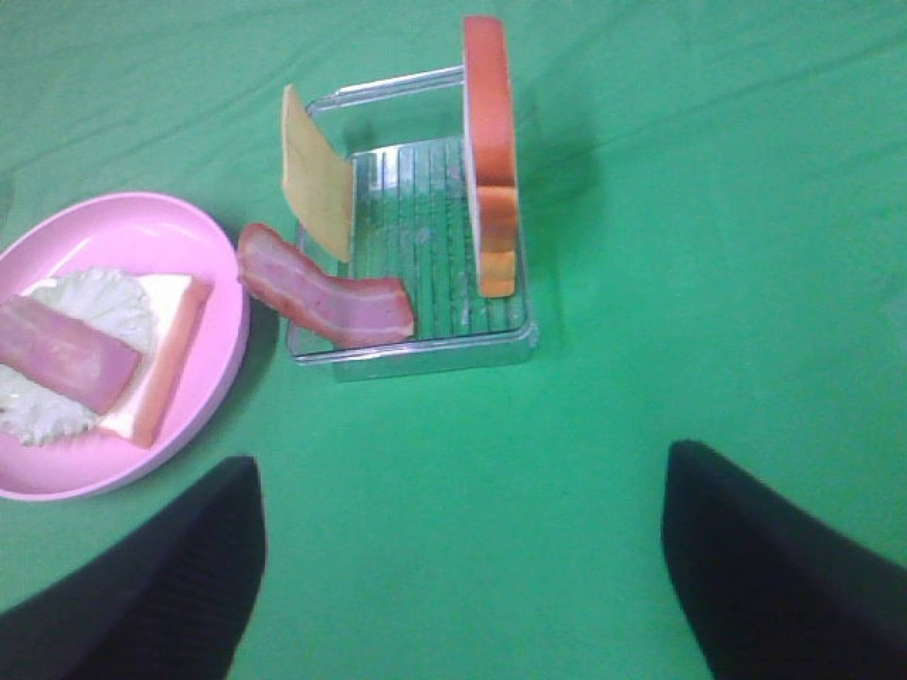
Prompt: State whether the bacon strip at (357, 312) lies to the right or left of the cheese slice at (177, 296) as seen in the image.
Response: Right

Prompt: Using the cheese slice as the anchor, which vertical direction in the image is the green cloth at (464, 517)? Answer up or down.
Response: Down

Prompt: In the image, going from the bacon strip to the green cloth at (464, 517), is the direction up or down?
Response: Down

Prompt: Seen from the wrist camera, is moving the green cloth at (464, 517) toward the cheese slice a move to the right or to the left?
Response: Left

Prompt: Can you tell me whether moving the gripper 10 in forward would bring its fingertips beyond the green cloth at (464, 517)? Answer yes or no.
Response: Yes

